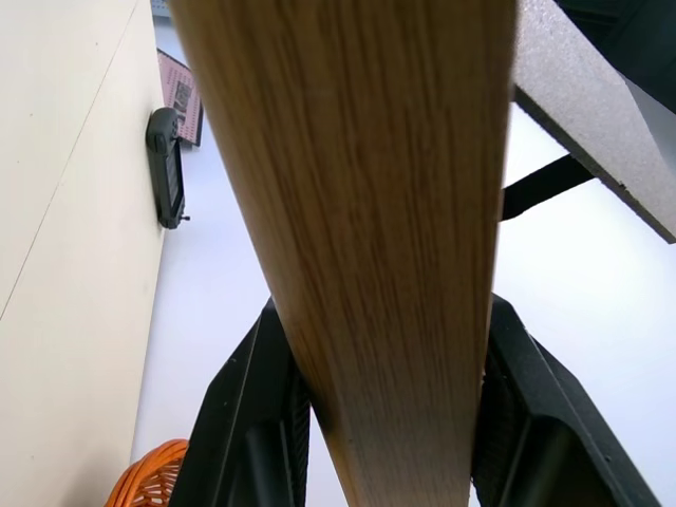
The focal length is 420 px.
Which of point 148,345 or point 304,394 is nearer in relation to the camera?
point 304,394

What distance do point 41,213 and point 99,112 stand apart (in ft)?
0.507

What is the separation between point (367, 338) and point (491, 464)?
32 mm

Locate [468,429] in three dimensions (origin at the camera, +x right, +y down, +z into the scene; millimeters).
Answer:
(22, 28, 66)

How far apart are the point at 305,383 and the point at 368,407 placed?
0.011 metres

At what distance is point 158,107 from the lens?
61.5 cm

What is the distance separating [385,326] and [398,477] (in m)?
0.037

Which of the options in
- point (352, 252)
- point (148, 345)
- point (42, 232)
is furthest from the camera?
point (148, 345)

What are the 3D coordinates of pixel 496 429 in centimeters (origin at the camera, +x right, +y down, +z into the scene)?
(2.5, 2.7, 6.4)

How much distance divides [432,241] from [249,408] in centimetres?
3.4

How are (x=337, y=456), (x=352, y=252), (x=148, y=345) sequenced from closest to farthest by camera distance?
(x=352, y=252), (x=337, y=456), (x=148, y=345)

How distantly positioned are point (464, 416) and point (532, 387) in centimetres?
1.1

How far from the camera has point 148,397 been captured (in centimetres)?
53.5

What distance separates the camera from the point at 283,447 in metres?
0.060

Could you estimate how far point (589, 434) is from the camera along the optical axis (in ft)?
0.185

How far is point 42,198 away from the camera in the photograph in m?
0.299

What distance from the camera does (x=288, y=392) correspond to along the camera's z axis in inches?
2.37

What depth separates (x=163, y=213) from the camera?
61.6cm

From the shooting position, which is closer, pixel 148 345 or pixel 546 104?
pixel 546 104

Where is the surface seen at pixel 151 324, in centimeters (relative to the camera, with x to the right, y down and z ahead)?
(-25.6, 10.1, 58.8)

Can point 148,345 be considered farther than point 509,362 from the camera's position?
Yes

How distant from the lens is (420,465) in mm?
72

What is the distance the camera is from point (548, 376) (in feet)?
0.203
